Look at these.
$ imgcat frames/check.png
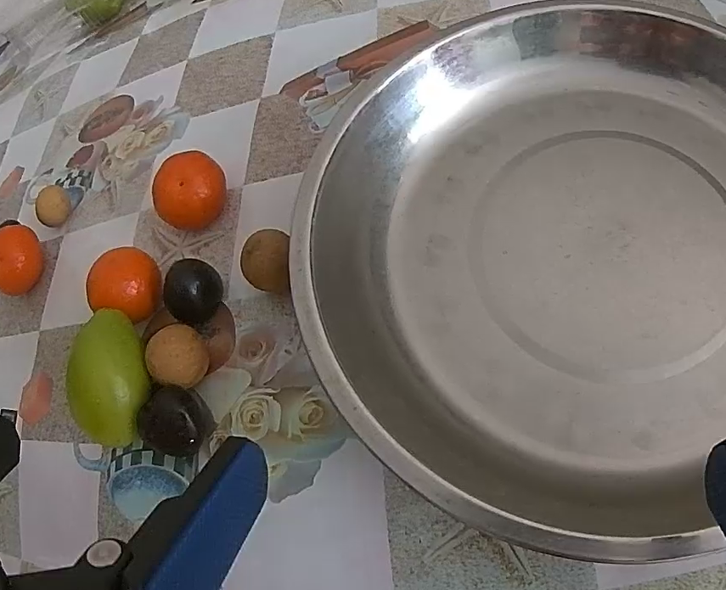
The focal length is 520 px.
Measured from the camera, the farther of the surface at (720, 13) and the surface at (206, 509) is the surface at (720, 13).
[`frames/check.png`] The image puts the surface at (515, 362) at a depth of 0.174 m.
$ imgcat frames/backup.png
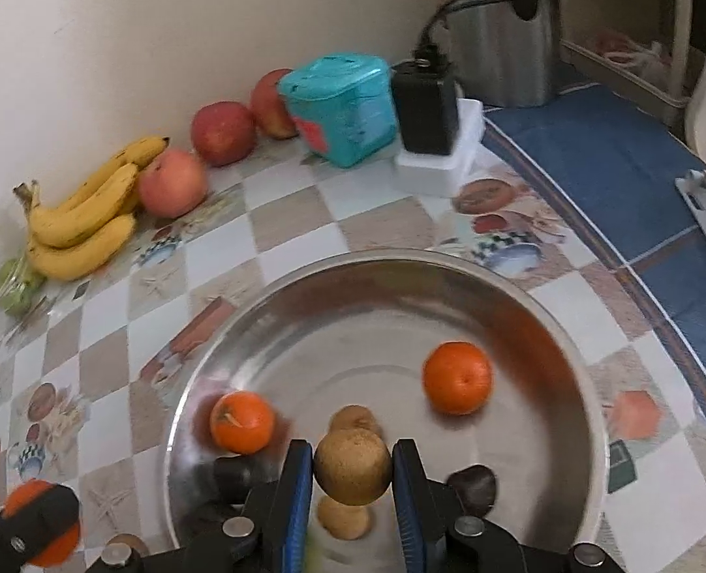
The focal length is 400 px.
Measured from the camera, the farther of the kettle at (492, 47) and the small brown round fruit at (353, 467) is the kettle.
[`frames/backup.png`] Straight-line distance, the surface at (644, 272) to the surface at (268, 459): 0.273 m.
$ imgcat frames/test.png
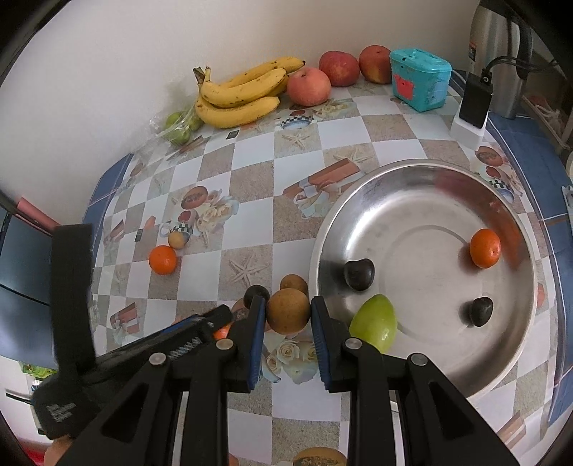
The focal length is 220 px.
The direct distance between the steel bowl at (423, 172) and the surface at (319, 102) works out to 0.210 m.
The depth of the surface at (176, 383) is 0.063 m.
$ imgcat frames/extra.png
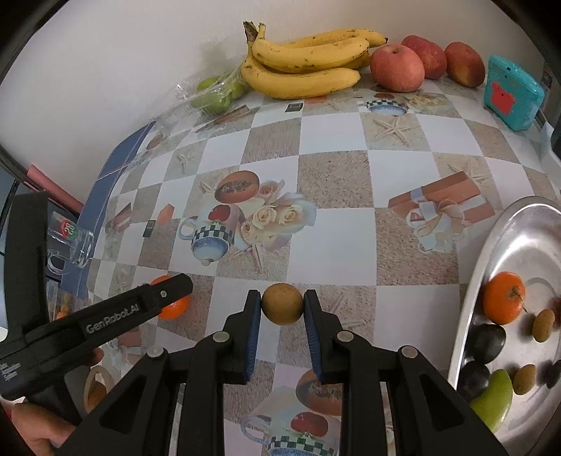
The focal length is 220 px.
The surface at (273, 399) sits 0.126 m from the camera.
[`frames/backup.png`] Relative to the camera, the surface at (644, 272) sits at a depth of 0.220 m.
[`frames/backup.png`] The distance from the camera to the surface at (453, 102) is 0.267 m.
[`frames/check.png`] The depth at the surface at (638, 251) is 0.178 m.
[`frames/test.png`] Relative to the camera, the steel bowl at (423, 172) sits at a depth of 0.184 m.
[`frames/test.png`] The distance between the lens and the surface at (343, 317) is 0.180 m.
